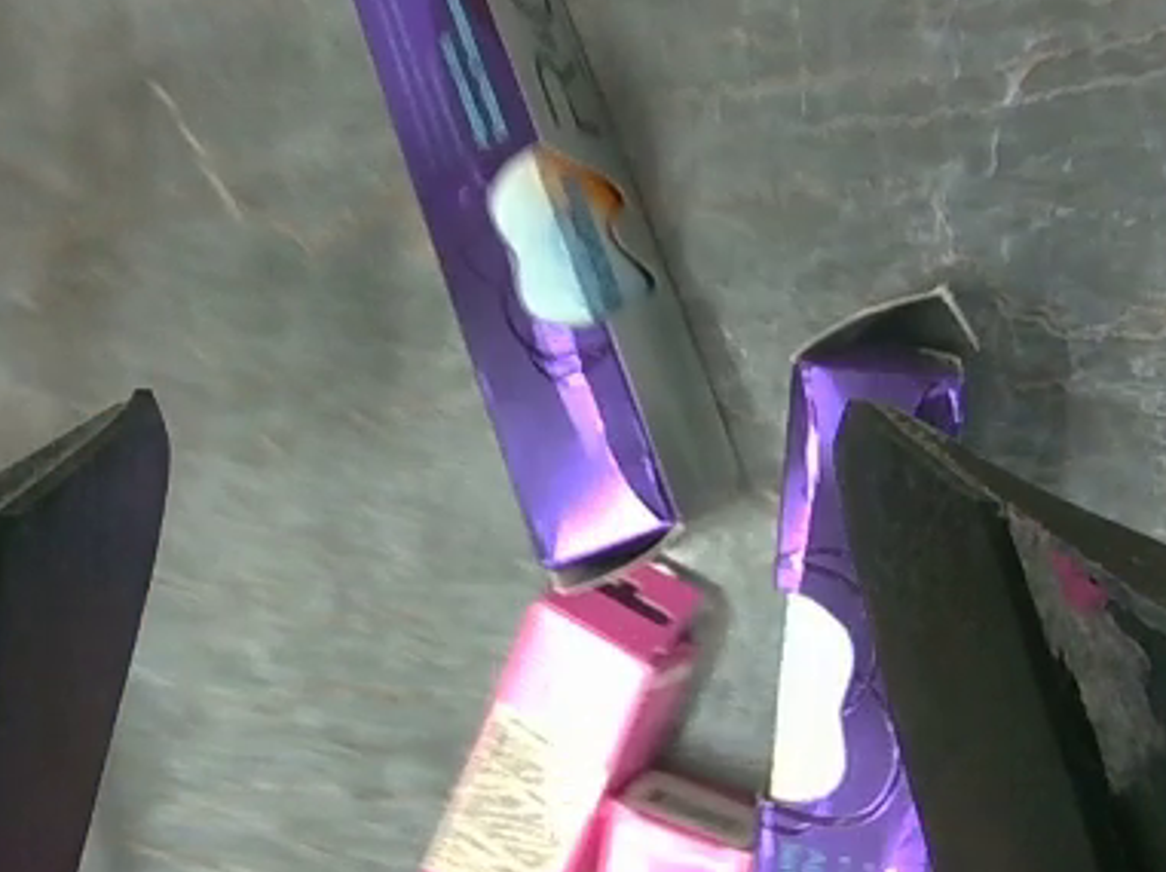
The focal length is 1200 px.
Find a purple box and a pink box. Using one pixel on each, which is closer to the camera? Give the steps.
Purple box: pixel (843, 858), depth: about 26.7 cm
Pink box: pixel (598, 662), depth: about 31.3 cm
Compare the depths: 26.7 < 31.3
Closer to the camera: purple box
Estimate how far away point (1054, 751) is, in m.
0.09
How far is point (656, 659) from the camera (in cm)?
31.1
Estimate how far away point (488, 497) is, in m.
0.37
